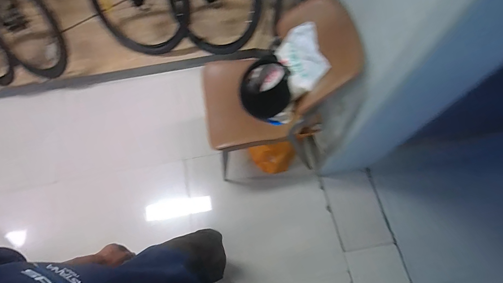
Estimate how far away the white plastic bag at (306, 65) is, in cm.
109.9
